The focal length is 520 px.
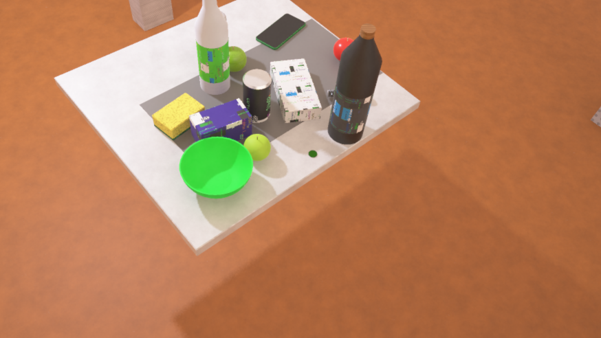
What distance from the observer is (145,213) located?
6.241ft

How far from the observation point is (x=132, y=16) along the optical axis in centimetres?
252.8

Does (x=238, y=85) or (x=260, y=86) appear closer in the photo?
(x=260, y=86)

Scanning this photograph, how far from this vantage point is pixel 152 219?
74.38 inches

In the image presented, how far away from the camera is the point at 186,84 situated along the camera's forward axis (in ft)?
4.370

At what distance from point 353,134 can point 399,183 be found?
90.4 cm

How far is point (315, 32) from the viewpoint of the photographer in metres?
1.500

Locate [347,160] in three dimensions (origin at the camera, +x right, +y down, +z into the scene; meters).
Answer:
(0.193, -0.035, 2.128)

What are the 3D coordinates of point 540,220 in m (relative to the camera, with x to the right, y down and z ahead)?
(0.939, 0.200, 2.026)

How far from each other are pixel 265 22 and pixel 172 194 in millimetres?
639

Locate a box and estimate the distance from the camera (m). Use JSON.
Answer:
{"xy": [295, 91], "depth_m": 1.292}

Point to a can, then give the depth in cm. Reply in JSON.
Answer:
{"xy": [257, 94], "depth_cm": 119.0}

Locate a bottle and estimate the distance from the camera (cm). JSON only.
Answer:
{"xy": [355, 87], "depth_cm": 110.5}

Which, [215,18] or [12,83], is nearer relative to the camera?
[215,18]

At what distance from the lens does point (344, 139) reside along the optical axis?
1.242 meters

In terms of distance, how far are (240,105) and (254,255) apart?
771 mm

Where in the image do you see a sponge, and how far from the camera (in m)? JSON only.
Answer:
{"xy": [177, 116], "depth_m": 1.215}

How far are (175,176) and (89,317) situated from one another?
781 millimetres

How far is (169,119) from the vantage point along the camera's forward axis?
1208 mm

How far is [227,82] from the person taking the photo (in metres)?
1.314
